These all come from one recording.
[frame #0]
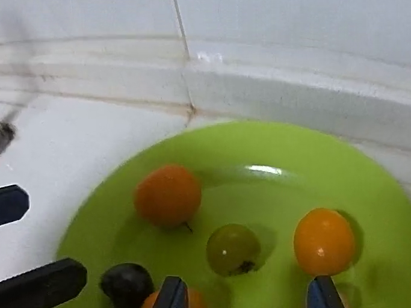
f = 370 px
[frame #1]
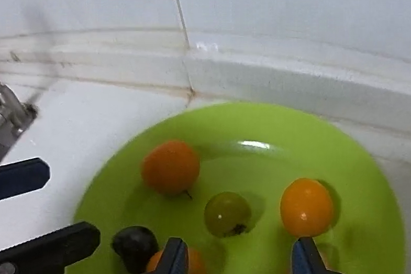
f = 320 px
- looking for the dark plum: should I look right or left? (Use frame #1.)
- Left.
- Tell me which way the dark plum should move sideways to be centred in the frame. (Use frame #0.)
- Right.
